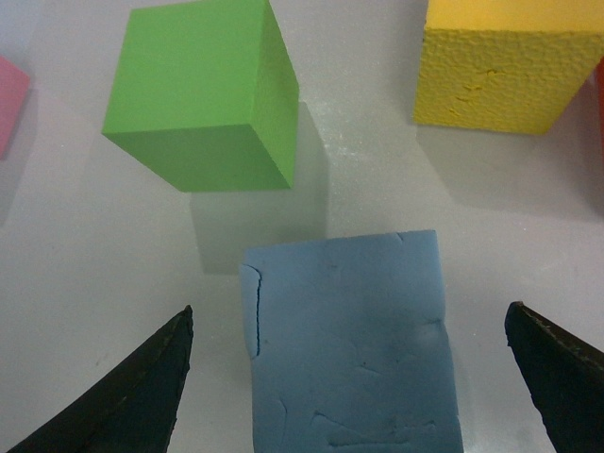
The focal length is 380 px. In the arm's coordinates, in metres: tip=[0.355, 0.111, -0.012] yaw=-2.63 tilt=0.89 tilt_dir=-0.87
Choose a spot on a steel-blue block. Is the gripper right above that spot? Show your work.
Steel-blue block: at (349, 341)
Where the gripper would land: (335, 318)
Gap right in the picture ≈ 0.005 m
Gap up in the picture ≈ -0.006 m
Picture right, in the arm's axes = (cos(yaw), sin(yaw)) = (cos(-2.63), sin(-2.63)) = (-0.872, -0.490)
Picture up, in the arm's axes = (-sin(yaw), cos(yaw)) = (0.490, -0.872)
Move = gap right * picture right + gap up * picture up = 0.005 * (-0.872, -0.490) + (-0.006) * (0.490, -0.872) = (-0.007, 0.003) m
Goal = tip + move = (0.355, 0.111) + (-0.007, 0.003) = (0.348, 0.114) m
Length of the move = sqrt((-0.007)^2 + 0.003^2) = 0.008 m
Lined up (within 0.02 m)? 0.008 < 0.02, so yes
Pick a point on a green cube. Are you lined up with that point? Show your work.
Green cube: at (203, 94)
Where the gripper would land: (335, 318)
Gap right in the picture ≈ -0.047 m
Gap up in the picture ≈ 0.082 m
Picture right, in the arm's axes = (cos(yaw), sin(yaw)) = (cos(-2.63), sin(-2.63)) = (-0.872, -0.490)
Picture up, in the arm's axes = (-sin(yaw), cos(yaw)) = (0.490, -0.872)
Move = gap right * picture right + gap up * picture up = -0.047 * (-0.872, -0.490) + 0.082 * (0.490, -0.872) = (0.081, -0.048) m
Goal = tip + move = (0.355, 0.111) + (0.081, -0.048) = (0.436, 0.063) m
Length of the move = sqrt(0.081^2 + (-0.048)^2) = 0.094 m
Lined up (within 0.02 m)? 0.094 >= 0.02, so no
